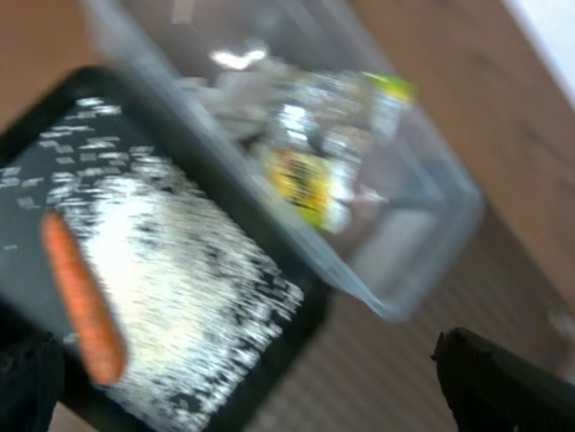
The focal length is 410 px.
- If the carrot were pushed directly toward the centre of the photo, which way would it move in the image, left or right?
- Right.
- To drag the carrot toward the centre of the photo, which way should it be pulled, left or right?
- Right.
